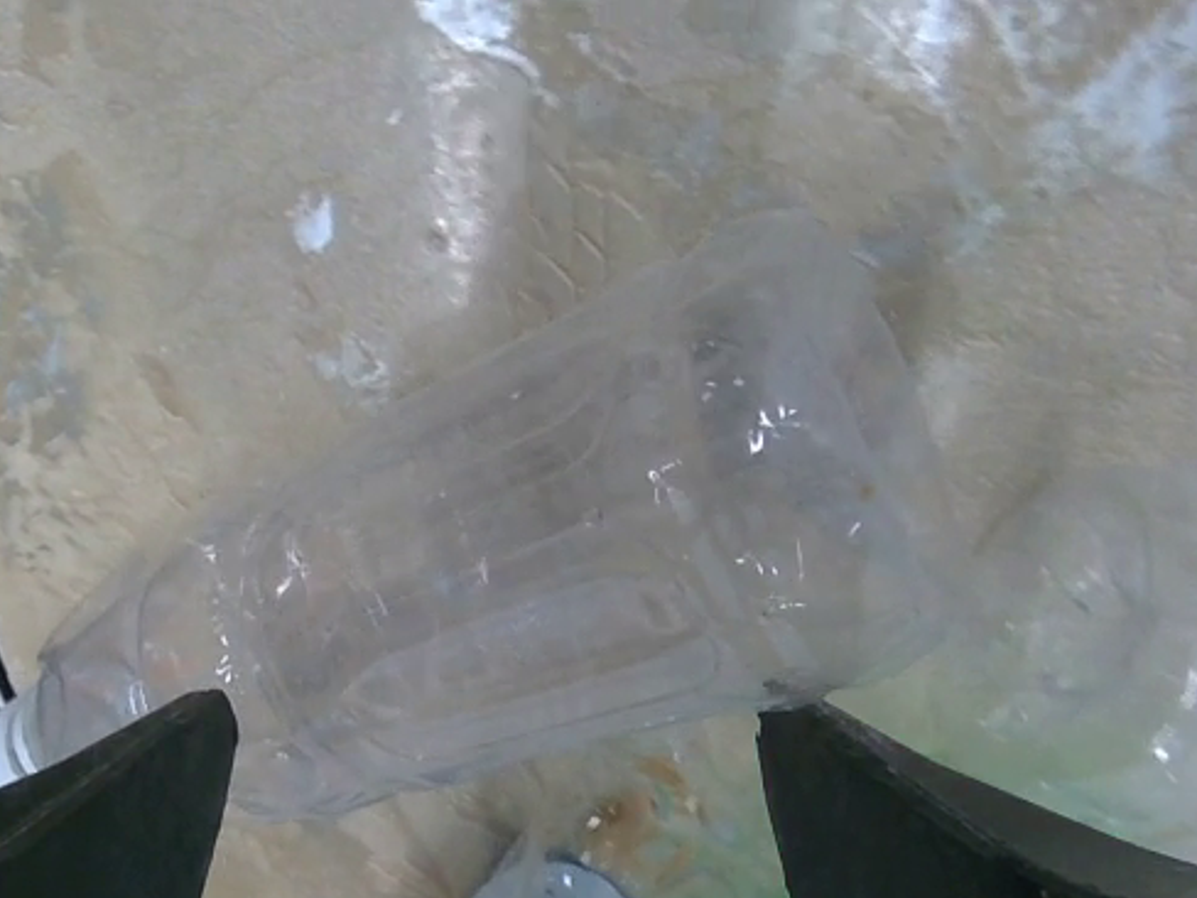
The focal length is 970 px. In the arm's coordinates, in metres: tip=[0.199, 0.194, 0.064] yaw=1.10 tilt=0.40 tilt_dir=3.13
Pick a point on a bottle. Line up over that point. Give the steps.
Bottle: pixel (572, 533)
Going straight down, the gripper lands at: (541, 545)
Gap right in the picture ≈ 0.007 m
Gap up in the picture ≈ 0.010 m
Picture right, in the arm's axes = (cos(yaw), sin(yaw)) = (cos(1.10), sin(1.10)) = (0.454, 0.891)
Picture up, in the arm's axes = (-sin(yaw), cos(yaw)) = (-0.891, 0.454)
Move = gap right × picture right + gap up × picture up = 0.007 × (0.454, 0.891) + 0.010 × (-0.891, 0.454) = (-0.006, 0.011) m
New position = tip + move = (0.199, 0.194) + (-0.006, 0.011) = (0.193, 0.205) m
Length of the move = √((-0.006)² + 0.011²) = 0.013 m
Lined up before moving (within 0.02 m)? 0.013 < 0.02, so yes
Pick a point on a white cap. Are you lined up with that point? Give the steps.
White cap: pixel (6, 759)
Going straight down, the gripper lands at: (541, 545)
Gap right in the picture ≈ -0.116 m
Gap up in the picture ≈ -0.050 m
Picture right, in the arm's axes = (cos(yaw), sin(yaw)) = (cos(1.10), sin(1.10)) = (0.454, 0.891)
Picture up, in the arm's axes = (-sin(yaw), cos(yaw)) = (-0.891, 0.454)
Move = gap right × picture right + gap up × picture up = -0.116 × (0.454, 0.891) + (-0.050) × (-0.891, 0.454) = (-0.008, -0.126) m
New position = tip + move = (0.199, 0.194) + (-0.008, -0.126) = (0.191, 0.068) m
Length of the move = √((-0.008)² + (-0.126)²) = 0.126 m
Lined up (within 0.02 m)? 0.126 ≥ 0.02, so no
